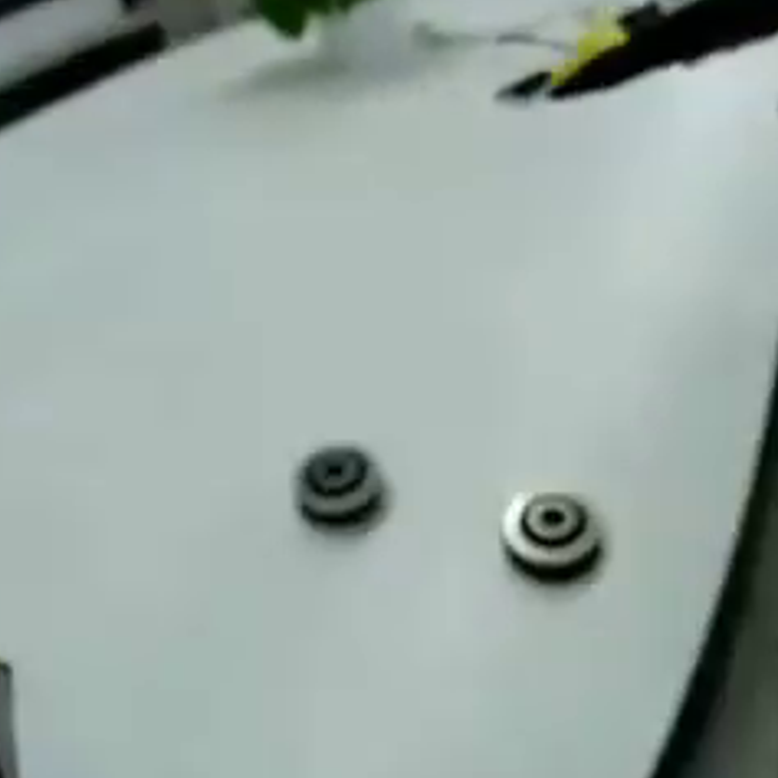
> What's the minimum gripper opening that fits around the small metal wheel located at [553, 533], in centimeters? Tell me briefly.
In reality, the small metal wheel located at [553, 533] is 4.2 centimeters wide.
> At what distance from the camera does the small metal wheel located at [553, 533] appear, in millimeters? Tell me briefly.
The small metal wheel located at [553, 533] is at a depth of 276 millimeters.
